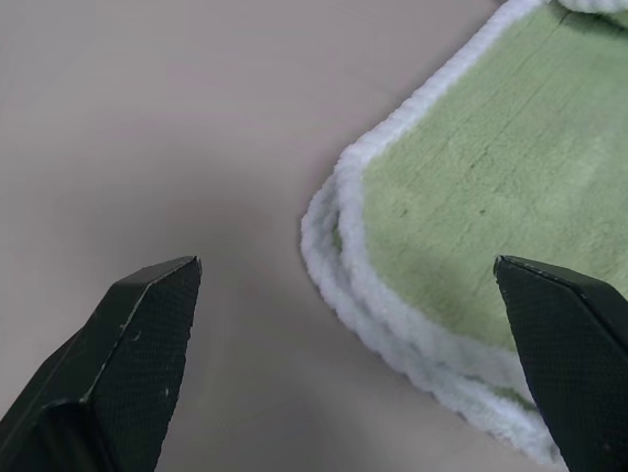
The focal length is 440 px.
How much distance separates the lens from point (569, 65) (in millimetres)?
206

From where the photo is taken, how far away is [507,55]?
0.21 meters

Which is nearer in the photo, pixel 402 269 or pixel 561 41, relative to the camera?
pixel 402 269

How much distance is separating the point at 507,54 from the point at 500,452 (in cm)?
17.6

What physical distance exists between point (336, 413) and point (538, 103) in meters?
0.16

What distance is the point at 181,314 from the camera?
0.09 metres

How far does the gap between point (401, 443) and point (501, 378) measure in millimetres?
34

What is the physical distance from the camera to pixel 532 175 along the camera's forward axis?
165 millimetres

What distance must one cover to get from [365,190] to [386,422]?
0.248 ft

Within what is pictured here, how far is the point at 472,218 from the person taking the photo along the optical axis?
0.493 ft

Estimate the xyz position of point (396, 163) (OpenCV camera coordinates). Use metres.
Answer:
(0.030, -0.027, 0.161)

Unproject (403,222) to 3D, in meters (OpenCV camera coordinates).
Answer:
(0.030, -0.005, 0.146)

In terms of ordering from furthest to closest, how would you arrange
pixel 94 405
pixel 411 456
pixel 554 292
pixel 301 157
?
pixel 301 157 → pixel 411 456 → pixel 554 292 → pixel 94 405

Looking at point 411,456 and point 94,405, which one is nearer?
point 94,405

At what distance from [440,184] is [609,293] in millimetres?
89

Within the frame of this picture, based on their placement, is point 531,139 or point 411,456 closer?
point 411,456

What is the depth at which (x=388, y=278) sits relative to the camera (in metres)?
0.13

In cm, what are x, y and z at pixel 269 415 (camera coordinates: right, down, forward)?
(-1.1, 4.6, 11.1)

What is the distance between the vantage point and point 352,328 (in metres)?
0.13

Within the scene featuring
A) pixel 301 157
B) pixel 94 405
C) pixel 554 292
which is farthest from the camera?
pixel 301 157

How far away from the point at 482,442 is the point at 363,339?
0.04 meters

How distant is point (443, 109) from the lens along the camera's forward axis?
7.13 inches

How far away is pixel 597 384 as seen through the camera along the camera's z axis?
0.07 meters
